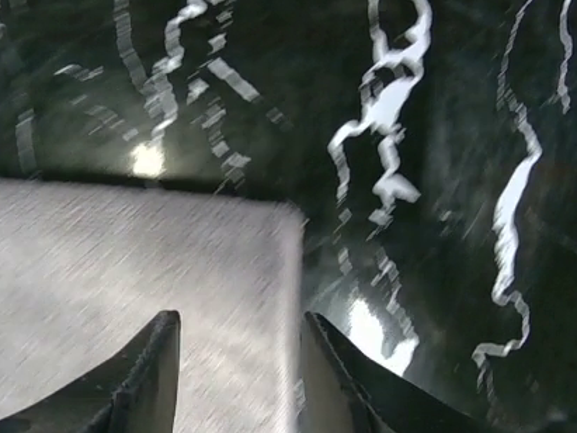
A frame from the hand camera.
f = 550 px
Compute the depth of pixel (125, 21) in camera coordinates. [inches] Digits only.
6.9
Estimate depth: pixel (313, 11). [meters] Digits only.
0.170
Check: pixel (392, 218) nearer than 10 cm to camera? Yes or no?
no
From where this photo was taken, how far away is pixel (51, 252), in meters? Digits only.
0.201
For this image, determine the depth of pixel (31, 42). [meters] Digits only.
0.179
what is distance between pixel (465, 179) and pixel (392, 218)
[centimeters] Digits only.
2.6
